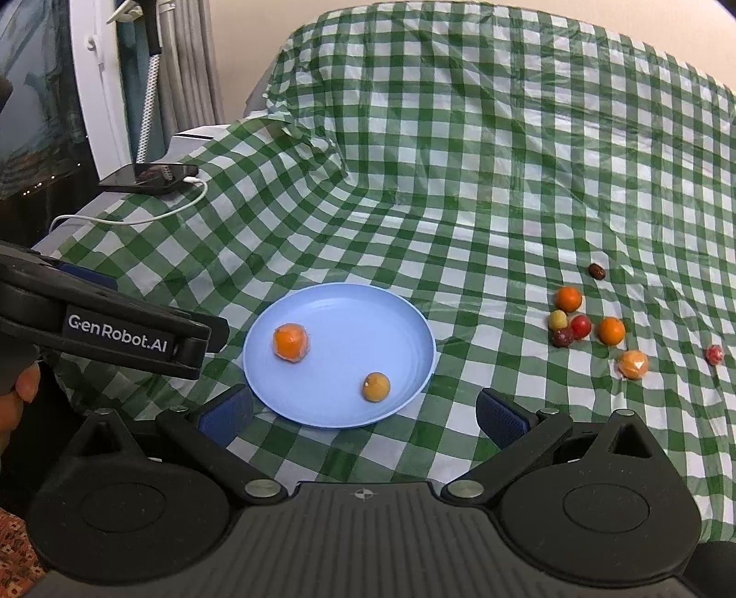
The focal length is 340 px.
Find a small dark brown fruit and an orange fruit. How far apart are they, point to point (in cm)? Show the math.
Small dark brown fruit: pixel (596, 271), depth ≈ 44.9 cm
Orange fruit: pixel (290, 337), depth ≈ 34.0 cm
Gap across the image ≈ 44.7 cm
Depth gap = 44.9 - 34.0 = 10.9 cm
Total distance = √(gap across the image² + depth gap²) = √(44.7² + 10.9²) = 46.0 cm
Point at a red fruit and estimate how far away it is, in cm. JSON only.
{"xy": [581, 324], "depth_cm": 36.1}
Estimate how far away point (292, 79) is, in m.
0.615
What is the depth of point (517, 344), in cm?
37.0
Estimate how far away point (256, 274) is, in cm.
45.6
